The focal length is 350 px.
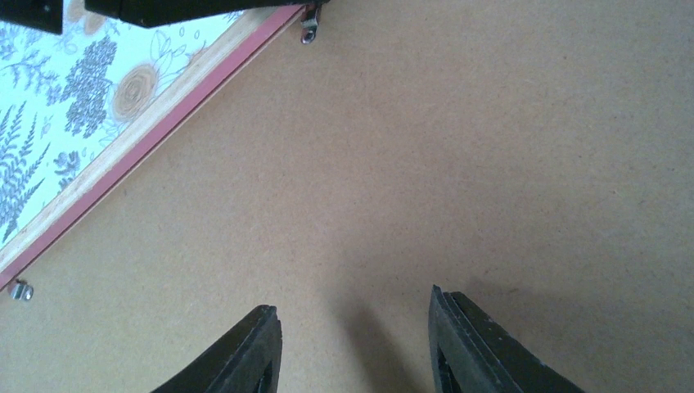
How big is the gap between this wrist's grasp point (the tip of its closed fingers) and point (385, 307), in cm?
1.9

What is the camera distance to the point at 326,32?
0.514 ft

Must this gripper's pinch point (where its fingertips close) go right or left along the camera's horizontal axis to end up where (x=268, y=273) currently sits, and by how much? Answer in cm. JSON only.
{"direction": "left", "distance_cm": 3.2}

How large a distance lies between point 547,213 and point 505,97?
0.131 ft

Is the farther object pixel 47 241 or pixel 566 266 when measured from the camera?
pixel 47 241

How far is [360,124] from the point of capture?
0.436 feet

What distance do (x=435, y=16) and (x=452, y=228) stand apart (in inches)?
3.30

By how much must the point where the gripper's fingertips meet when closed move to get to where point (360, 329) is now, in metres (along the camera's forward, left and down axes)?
(0.018, -0.002, 0.008)

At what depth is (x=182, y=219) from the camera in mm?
162

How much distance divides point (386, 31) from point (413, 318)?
0.359 ft

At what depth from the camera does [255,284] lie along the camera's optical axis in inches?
5.30

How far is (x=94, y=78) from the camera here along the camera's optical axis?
0.789ft

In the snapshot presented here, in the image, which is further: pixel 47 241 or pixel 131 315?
pixel 47 241

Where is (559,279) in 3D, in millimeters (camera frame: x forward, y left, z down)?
(95, -57, 22)

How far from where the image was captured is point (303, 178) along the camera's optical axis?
0.137 metres

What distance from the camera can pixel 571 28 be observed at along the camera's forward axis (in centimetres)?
11.3

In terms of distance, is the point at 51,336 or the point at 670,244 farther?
the point at 51,336

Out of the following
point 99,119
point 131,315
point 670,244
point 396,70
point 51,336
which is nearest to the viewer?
point 670,244

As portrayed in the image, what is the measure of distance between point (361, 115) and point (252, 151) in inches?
2.04

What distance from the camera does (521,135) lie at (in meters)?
0.108

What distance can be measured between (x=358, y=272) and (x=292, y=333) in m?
0.032

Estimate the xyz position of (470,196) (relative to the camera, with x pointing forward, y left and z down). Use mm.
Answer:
(109, -38, -1)

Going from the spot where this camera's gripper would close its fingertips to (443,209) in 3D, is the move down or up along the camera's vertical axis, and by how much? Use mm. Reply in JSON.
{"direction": "up", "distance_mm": 31}

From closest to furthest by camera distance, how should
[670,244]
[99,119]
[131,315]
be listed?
1. [670,244]
2. [131,315]
3. [99,119]

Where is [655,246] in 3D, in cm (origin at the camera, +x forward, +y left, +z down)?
(8.8, -7.7, 1.2)

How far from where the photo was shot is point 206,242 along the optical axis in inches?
5.96

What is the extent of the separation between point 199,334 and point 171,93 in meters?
0.123
